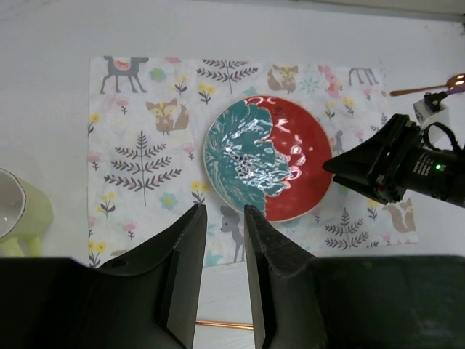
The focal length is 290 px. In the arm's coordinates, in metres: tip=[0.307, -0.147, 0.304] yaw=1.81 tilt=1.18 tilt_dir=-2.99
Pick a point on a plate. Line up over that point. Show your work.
Plate: at (265, 156)
Where the gripper would land: (188, 242)
Gap right in the picture ≈ 0.121 m
Gap up in the picture ≈ 0.140 m
Picture right, in the arm's axes = (cos(yaw), sin(yaw)) = (cos(1.81), sin(1.81)) = (-0.237, 0.972)
Picture up, in the arm's axes = (-sin(yaw), cos(yaw)) = (-0.972, -0.237)
Move = gap right × picture right + gap up × picture up = 0.121 × (-0.237, 0.972) + 0.140 × (-0.972, -0.237) = (-0.165, 0.084) m
Goal = tip + move = (0.307, -0.147) + (-0.165, 0.084) = (0.142, -0.063) m
Distance to move = √((-0.165)² + 0.084²) = 0.185 m
Lined up already (within 0.02 m)? 0.185 ≥ 0.02, so no
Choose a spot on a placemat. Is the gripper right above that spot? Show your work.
Placemat: at (138, 123)
Where the gripper would land: (188, 242)
Gap right in the picture ≈ -0.087 m
Gap up in the picture ≈ 0.181 m
Picture right, in the arm's axes = (cos(yaw), sin(yaw)) = (cos(1.81), sin(1.81)) = (-0.237, 0.972)
Picture up, in the arm's axes = (-sin(yaw), cos(yaw)) = (-0.972, -0.237)
Move = gap right × picture right + gap up × picture up = -0.087 × (-0.237, 0.972) + 0.181 × (-0.972, -0.237) = (-0.155, -0.127) m
Goal = tip + move = (0.307, -0.147) + (-0.155, -0.127) = (0.152, -0.274) m
Distance to move = √((-0.155)² + (-0.127)²) = 0.200 m
Lined up (within 0.02 m)? 0.200 ≥ 0.02, so no
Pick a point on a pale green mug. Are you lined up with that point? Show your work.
Pale green mug: at (22, 211)
Where the gripper would land: (188, 242)
Gap right in the picture ≈ -0.176 m
Gap up in the picture ≈ 0.021 m
Picture right, in the arm's axes = (cos(yaw), sin(yaw)) = (cos(1.81), sin(1.81)) = (-0.237, 0.972)
Picture up, in the arm's axes = (-sin(yaw), cos(yaw)) = (-0.972, -0.237)
Move = gap right × picture right + gap up × picture up = -0.176 × (-0.237, 0.972) + 0.021 × (-0.972, -0.237) = (0.021, -0.176) m
Goal = tip + move = (0.307, -0.147) + (0.021, -0.176) = (0.328, -0.323) m
Distance to move = √(0.021² + (-0.176)²) = 0.177 m
Lined up (within 0.02 m)? 0.177 ≥ 0.02, so no
